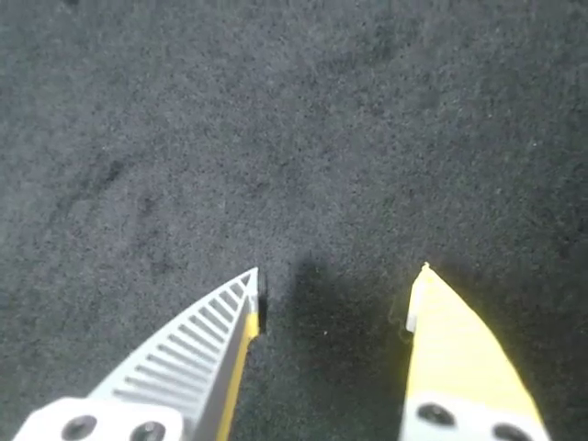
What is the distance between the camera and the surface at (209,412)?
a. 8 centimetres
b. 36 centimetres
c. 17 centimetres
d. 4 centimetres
a
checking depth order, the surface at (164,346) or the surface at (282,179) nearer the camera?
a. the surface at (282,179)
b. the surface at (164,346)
b
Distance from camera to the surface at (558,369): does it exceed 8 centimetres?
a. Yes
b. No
a
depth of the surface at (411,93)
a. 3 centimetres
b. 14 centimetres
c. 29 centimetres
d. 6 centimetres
b
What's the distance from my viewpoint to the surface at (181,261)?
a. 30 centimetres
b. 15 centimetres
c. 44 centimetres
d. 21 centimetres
b
